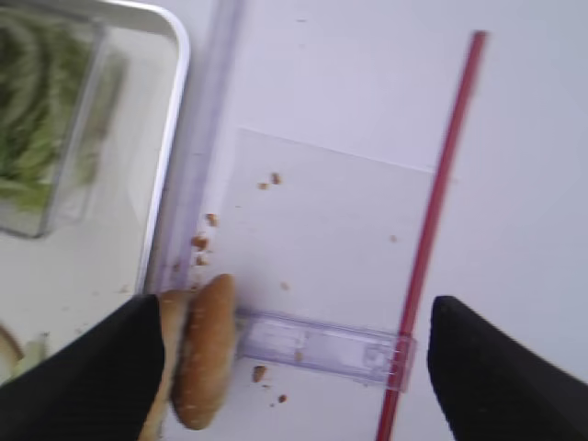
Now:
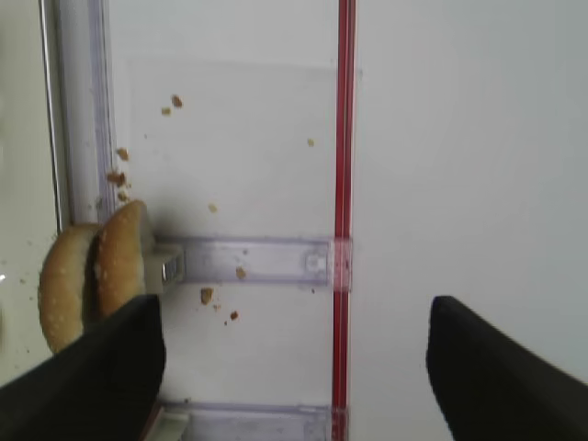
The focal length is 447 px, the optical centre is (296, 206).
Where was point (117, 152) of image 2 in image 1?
[206, 217]
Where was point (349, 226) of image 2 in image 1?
[414, 326]
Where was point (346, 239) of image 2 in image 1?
[409, 338]
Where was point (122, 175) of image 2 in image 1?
[205, 240]
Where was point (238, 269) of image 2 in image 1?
[297, 352]
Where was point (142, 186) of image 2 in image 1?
[223, 253]
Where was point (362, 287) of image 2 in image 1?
[415, 390]
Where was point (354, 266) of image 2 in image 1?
[412, 367]
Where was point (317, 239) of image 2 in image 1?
[380, 334]
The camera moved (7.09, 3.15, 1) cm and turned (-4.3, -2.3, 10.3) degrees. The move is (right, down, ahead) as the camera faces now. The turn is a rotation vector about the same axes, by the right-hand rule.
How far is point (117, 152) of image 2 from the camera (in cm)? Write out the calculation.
Same point in image 1: (206, 217)
Lens distortion: small
Without the rotation = (206, 217) rotated by (4.3, 2.3, -10.3) degrees = (225, 198)
Disparity in x = 225 - 117 = 108 px
Pixels from centre = 225 - 296 = -71 px
Depth = (focal length * move right - pixels from centre * move ahead) / disparity = (447 * 7.09 - (-71) * 1) / 108 = (3169.23 - (-71)) / 108 = 3240.23 / 108 = 30.0 cm
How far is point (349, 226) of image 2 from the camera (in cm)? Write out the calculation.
Same point in image 1: (414, 326)
Lens distortion: small
Without the rotation = (414, 326) rotated by (4.3, 2.3, -10.3) degrees = (448, 268)
Disparity in x = 448 - 349 = 99 px
Pixels from centre = 448 - 296 = 152 px
Depth = (focal length * move right - pixels from centre * move ahead) / disparity = (447 * 7.09 - 152 * 1) / 99 = (3169.23 - 152) / 99 = 3017.23 / 99 = 30.5 cm
